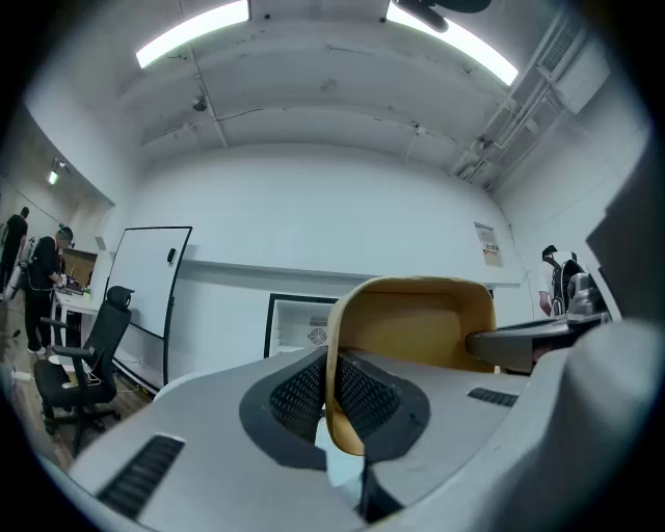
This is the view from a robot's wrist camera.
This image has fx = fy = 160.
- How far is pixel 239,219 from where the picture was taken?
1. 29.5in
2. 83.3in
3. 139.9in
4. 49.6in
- 4. 49.6in
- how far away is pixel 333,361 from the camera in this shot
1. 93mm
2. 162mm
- 1. 93mm
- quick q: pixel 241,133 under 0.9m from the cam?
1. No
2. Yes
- 1. No
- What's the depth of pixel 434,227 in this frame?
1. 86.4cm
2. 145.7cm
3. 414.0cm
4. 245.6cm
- 2. 145.7cm
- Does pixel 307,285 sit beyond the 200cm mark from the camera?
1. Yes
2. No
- 2. No
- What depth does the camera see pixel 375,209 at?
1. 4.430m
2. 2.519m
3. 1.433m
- 3. 1.433m
